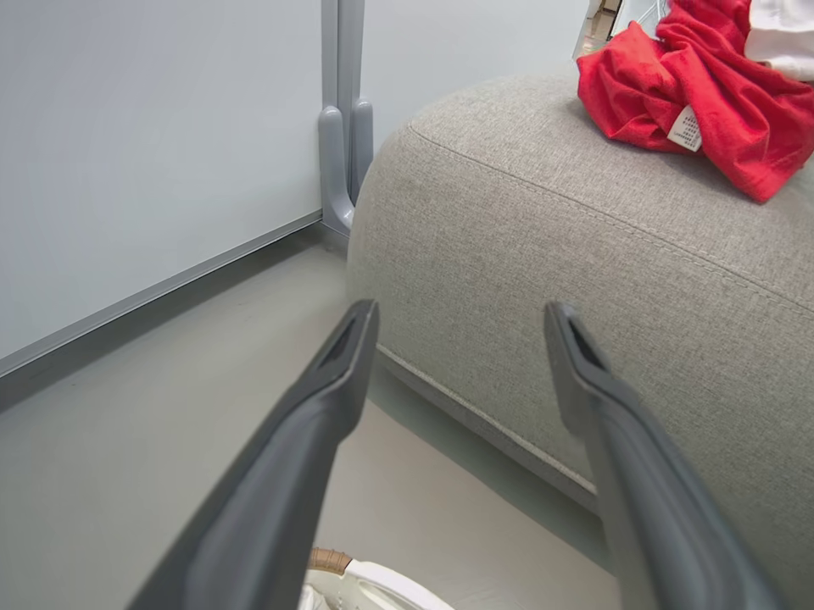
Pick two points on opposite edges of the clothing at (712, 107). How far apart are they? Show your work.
True size ≈ 14.0 cm
Edge pixels: (651, 39), (782, 185)
Apparent size = sqrt((782 - 651)^2 + (185 - 39)^2) = 196 px
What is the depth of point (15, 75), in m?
0.292
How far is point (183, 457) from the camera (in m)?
0.413
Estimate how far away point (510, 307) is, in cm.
30.9
